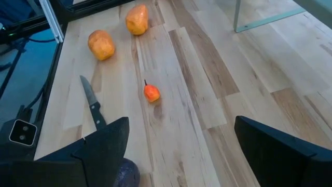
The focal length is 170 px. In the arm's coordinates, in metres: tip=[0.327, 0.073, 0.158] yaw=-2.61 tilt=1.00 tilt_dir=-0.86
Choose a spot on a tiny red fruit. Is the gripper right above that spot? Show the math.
Tiny red fruit: at (151, 93)
Going straight down, the gripper lands at: (207, 172)
Gap right in the image ≈ -0.083 m
Gap up in the image ≈ 0.133 m
Image right, in the arm's axes = (cos(yaw), sin(yaw)) = (cos(-2.61), sin(-2.61)) = (-0.862, -0.507)
Image up, in the arm's axes = (-sin(yaw), cos(yaw)) = (0.507, -0.862)
Move = gap right * image right + gap up * image up = -0.083 * (-0.862, -0.507) + 0.133 * (0.507, -0.862) = (0.139, -0.073) m
Goal = tip + move = (0.327, 0.073) + (0.139, -0.073) = (0.466, 0.000) m
Length of the move = sqrt(0.139^2 + (-0.073)^2) = 0.157 m
Lined up (within 0.02 m)? 0.157 >= 0.02, so no
